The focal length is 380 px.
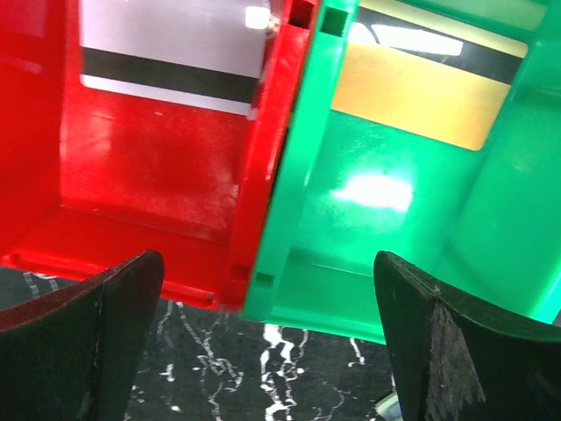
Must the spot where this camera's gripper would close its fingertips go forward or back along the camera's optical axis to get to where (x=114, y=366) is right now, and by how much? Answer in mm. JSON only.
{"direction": "back", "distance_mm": 43}

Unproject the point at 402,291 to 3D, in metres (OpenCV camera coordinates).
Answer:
(0.037, 0.024, 0.113)

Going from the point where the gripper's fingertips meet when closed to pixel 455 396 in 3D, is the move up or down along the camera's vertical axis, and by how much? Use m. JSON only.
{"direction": "down", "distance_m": 0.021}

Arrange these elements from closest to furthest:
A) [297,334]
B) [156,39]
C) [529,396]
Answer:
[529,396], [156,39], [297,334]

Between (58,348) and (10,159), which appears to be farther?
(10,159)

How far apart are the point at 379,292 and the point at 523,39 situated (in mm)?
143

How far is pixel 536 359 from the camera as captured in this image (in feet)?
0.177

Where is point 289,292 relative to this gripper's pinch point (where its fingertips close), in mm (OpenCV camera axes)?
(11, 24, 49)

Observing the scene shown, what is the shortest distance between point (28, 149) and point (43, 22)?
0.183ft

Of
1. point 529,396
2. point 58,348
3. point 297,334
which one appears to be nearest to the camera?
point 529,396

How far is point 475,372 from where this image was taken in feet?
0.234

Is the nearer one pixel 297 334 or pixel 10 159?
pixel 10 159

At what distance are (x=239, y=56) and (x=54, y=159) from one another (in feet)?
0.359

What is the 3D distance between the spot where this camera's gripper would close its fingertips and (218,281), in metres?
0.053

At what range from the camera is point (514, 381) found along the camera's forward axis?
59 millimetres

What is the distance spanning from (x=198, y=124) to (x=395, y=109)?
10.2 centimetres

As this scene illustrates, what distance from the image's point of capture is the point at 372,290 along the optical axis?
0.218 m

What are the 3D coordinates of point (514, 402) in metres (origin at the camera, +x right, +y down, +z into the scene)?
(0.039, 0.032, 0.061)

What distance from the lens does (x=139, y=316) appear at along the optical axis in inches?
4.92

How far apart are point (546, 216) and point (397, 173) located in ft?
0.236

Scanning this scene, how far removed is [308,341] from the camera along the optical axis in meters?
0.252

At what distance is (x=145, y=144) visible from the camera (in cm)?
20.2

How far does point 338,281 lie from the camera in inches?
8.56

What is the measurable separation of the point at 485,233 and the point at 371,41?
0.366 feet

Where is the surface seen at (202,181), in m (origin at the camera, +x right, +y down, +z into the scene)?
(-0.042, -0.016, 0.209)

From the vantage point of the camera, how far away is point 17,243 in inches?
7.08

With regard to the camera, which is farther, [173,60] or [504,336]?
[173,60]
